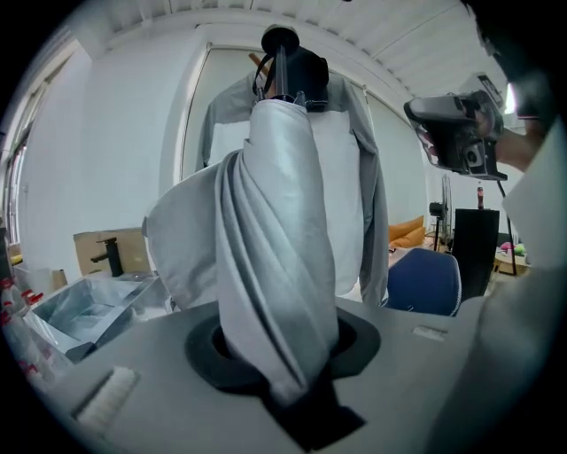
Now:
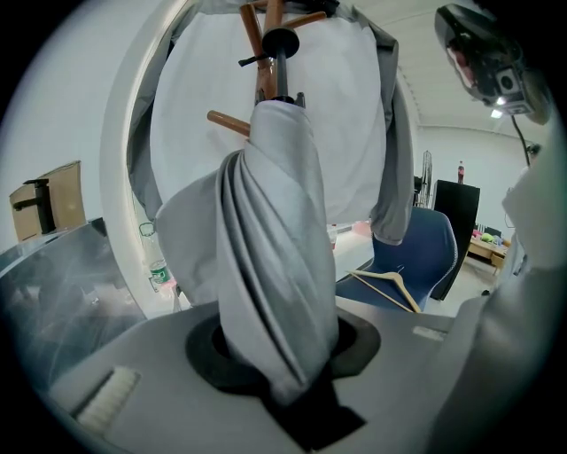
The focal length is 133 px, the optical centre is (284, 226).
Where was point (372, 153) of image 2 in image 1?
[348, 257]
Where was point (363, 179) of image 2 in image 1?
[341, 274]
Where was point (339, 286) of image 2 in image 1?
hidden
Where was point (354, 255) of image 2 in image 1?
hidden
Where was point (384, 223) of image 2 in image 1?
[365, 293]
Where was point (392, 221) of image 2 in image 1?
[369, 293]
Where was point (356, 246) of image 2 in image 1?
hidden
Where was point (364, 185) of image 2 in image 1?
[342, 277]
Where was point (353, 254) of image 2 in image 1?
hidden
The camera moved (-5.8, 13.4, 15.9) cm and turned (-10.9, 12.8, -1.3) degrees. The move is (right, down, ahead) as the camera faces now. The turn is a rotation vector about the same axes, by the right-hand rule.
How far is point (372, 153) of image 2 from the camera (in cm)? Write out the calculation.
Match in image 1: (348, 257)
Lens distortion: too large to triangulate
Depth ≈ 17.4 cm
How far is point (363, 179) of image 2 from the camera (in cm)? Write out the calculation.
Match in image 1: (341, 274)
Lens distortion: too large to triangulate
Depth ≈ 18.6 cm
